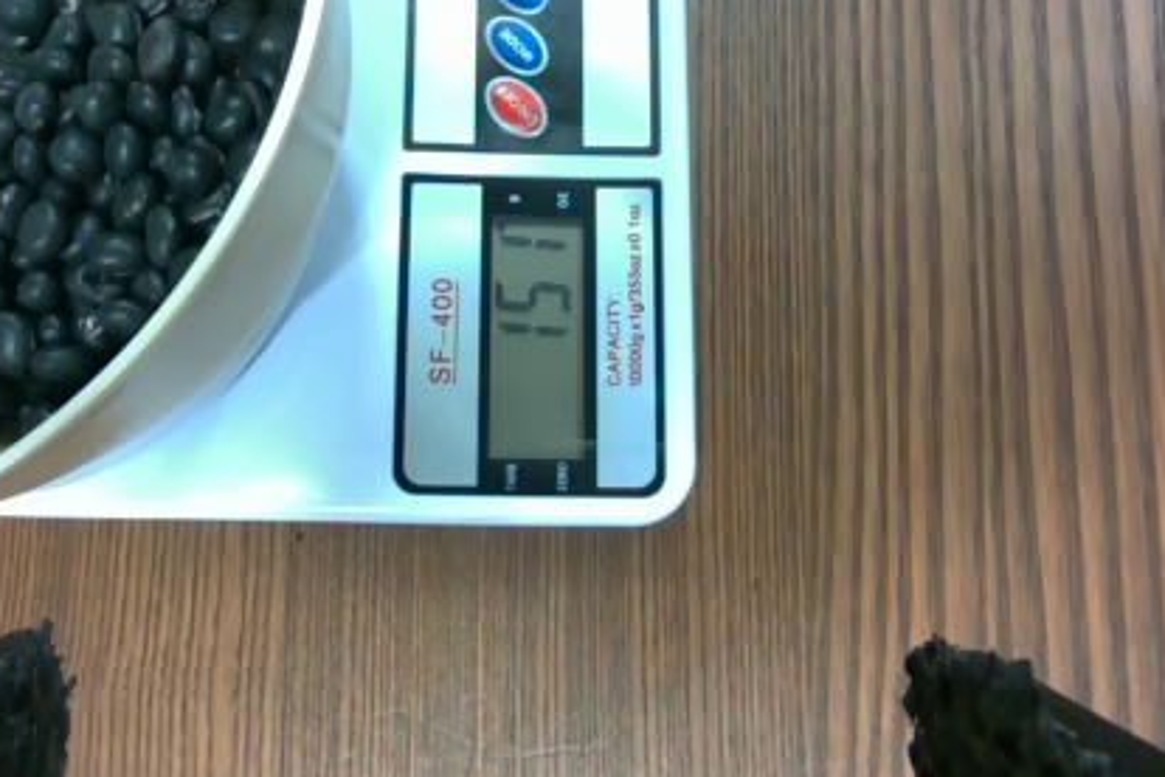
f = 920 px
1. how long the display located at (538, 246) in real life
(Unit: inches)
2.0
